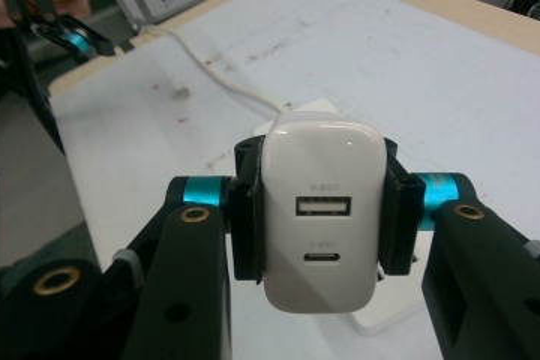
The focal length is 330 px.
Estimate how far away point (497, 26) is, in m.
0.40
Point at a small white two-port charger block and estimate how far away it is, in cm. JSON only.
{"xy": [323, 167], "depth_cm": 9.0}
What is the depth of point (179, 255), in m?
0.06
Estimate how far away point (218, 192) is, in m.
0.09
